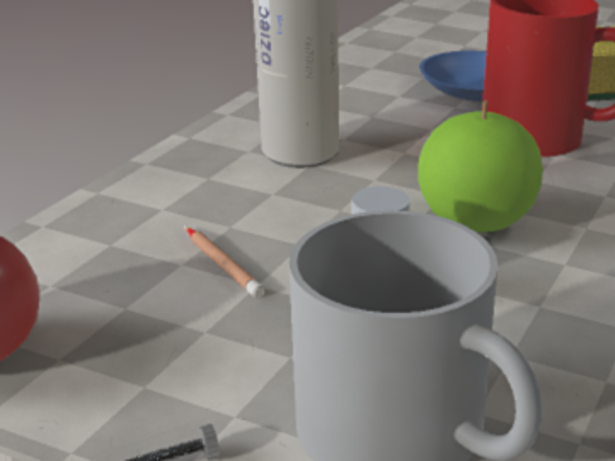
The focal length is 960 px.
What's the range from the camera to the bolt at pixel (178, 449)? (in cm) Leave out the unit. 40.2
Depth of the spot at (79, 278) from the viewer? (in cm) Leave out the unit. 53.8
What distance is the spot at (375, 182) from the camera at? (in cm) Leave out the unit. 63.2
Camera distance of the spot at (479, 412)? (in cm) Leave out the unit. 39.5
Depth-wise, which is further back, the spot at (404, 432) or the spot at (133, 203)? spot at (133, 203)
